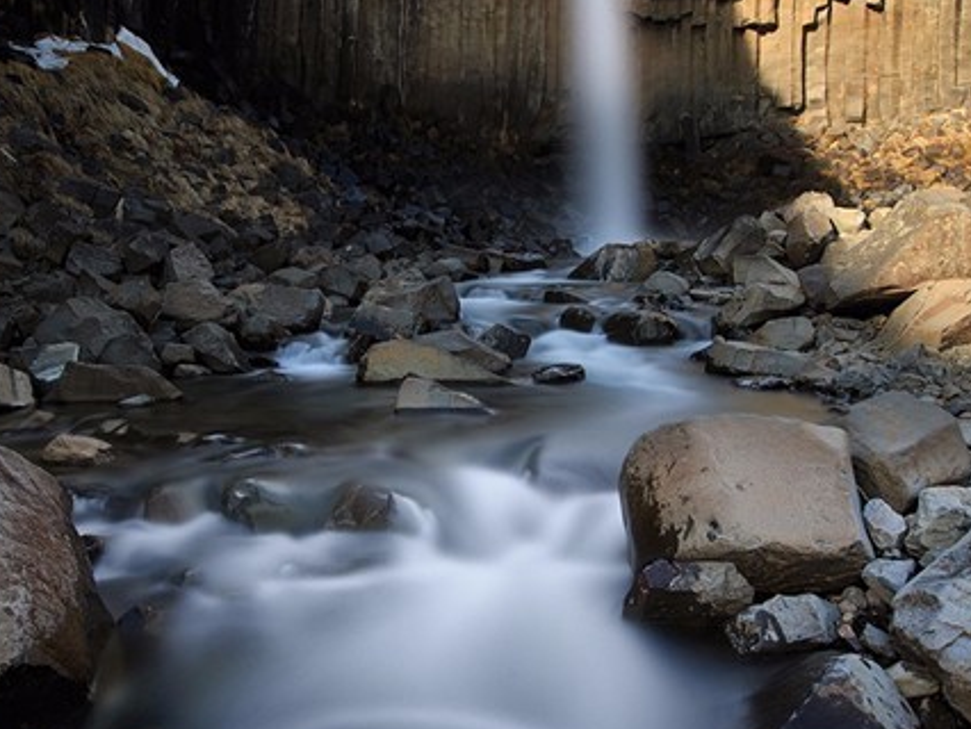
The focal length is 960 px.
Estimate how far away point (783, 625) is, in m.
3.205
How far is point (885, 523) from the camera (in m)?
3.615
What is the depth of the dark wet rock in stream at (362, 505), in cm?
439.8
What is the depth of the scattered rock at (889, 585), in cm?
329.3
